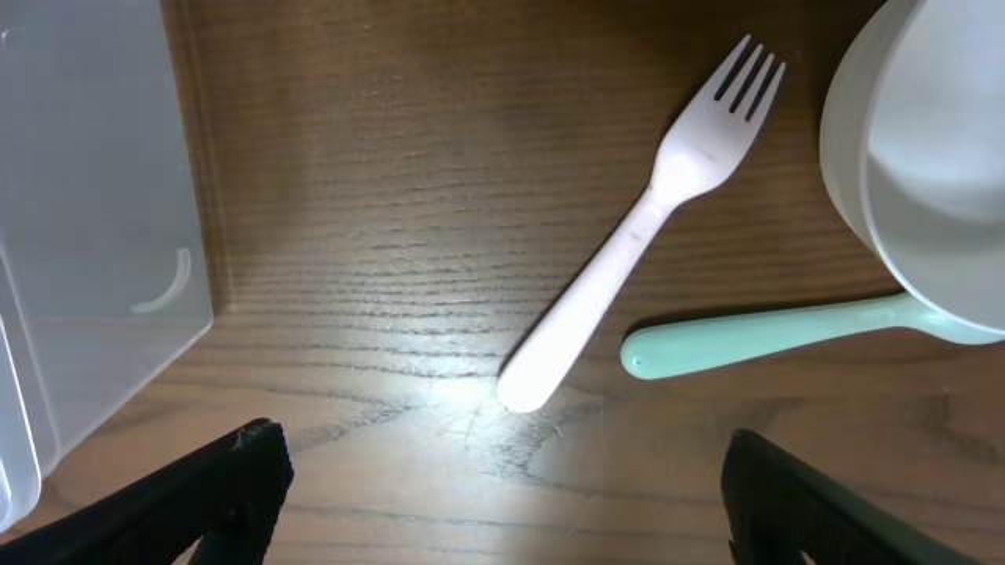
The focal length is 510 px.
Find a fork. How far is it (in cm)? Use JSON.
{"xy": [707, 143], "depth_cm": 16.6}
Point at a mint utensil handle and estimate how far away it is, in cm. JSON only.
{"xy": [671, 350], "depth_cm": 19.9}
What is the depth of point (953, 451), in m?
0.21
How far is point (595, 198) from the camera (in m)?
0.19
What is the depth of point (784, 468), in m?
0.08
